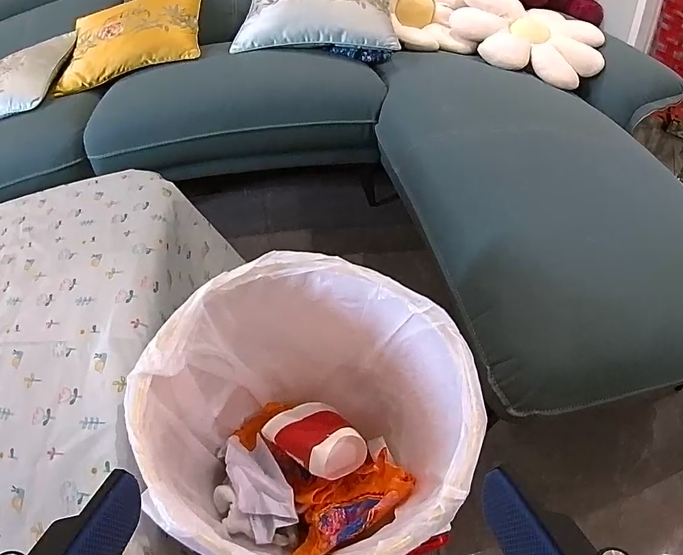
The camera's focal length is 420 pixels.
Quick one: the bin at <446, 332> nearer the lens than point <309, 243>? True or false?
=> True
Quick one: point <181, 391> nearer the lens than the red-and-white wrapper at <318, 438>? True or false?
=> True
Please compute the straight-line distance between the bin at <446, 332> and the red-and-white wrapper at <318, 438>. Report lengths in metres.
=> Around 0.151 metres
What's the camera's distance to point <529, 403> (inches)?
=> Around 18.0 inches
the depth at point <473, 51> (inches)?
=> Around 47.1 inches
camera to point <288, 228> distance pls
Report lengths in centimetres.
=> Around 113.9 centimetres
